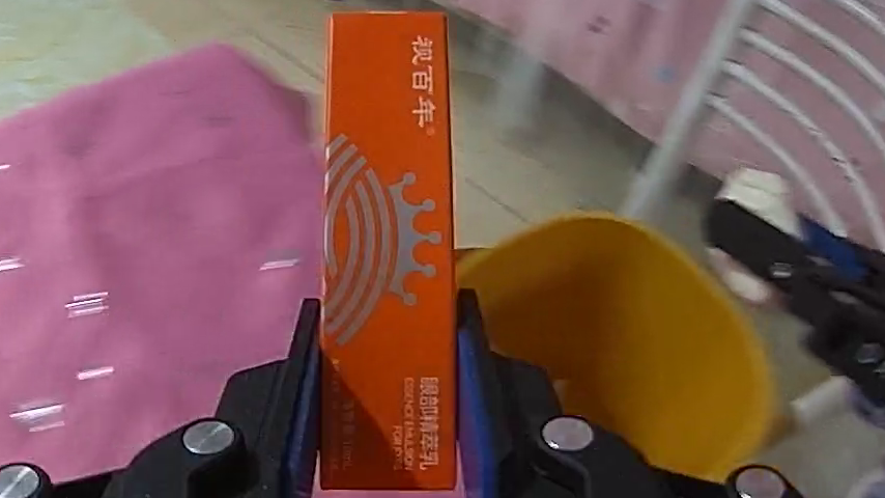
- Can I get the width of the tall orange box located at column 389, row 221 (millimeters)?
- Around 23 millimeters, I'd say.
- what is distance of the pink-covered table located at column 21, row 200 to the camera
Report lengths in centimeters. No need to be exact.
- Roughly 28 centimeters from the viewpoint.
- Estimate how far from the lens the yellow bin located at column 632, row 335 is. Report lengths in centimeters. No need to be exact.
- The depth is 49 centimeters.
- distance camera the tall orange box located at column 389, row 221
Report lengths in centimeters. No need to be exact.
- About 11 centimeters.
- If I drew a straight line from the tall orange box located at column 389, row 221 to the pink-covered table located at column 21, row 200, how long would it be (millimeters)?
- They're about 244 millimeters apart.
